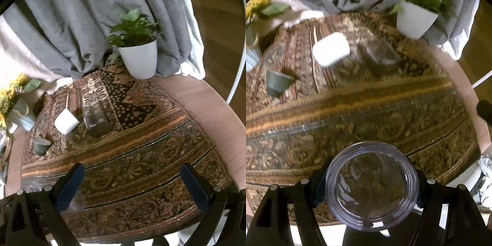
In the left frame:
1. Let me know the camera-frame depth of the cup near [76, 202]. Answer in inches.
8.7 in
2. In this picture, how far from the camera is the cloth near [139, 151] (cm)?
26.4 cm
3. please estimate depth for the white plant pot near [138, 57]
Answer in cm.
34.2 cm
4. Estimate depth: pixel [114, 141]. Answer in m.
0.298 m
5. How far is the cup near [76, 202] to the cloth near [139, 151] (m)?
0.206 m
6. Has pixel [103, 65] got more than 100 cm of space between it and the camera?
no
